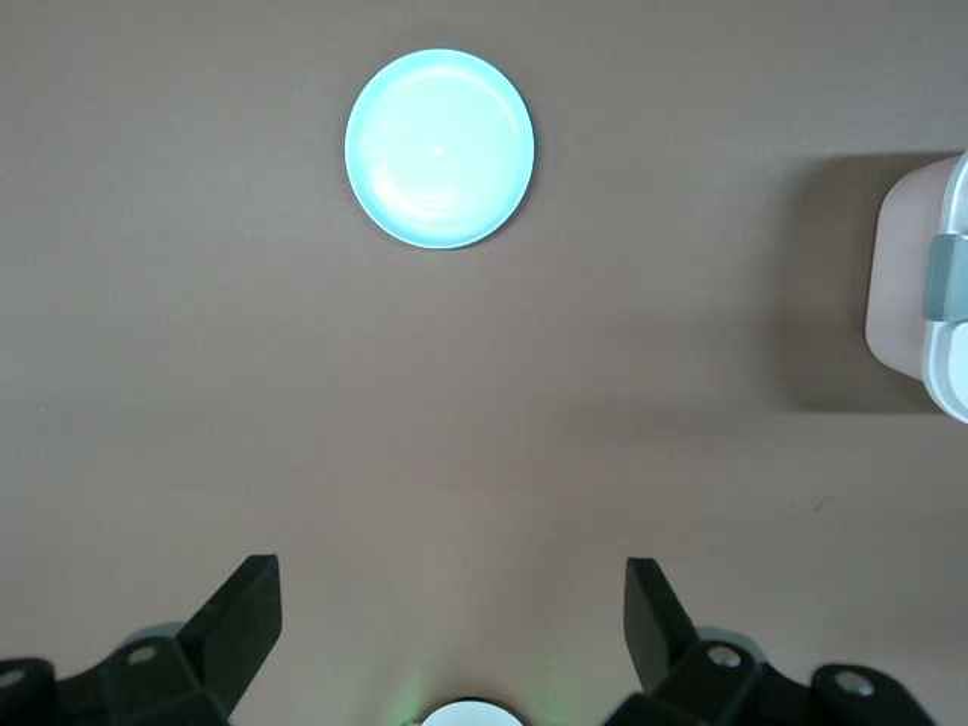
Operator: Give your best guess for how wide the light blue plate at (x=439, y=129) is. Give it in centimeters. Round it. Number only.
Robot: 18
